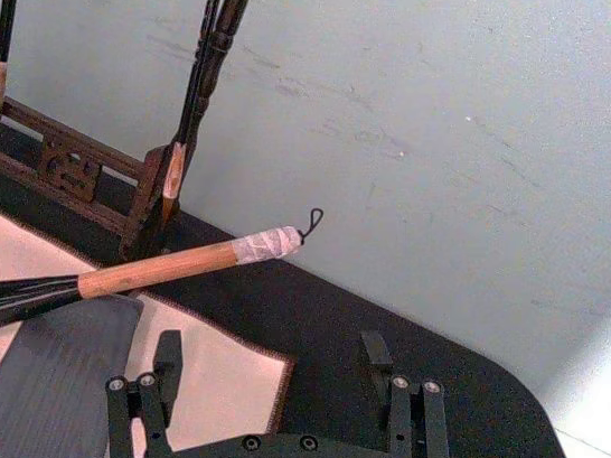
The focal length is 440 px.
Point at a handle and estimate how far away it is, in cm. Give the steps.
Location: (279, 243)
Edges: (79, 285), (300, 238)
Size in pixels = sqrt((300 - 79)^2 + (285 - 238)^2) = 226 px
Actual size: about 11.5 cm
Distance = focal length * actual size / size in pixels = 440 * 11.5 / 226 = 22.4 cm
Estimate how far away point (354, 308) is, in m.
0.437
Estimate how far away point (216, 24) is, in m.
0.257
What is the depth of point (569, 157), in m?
0.375
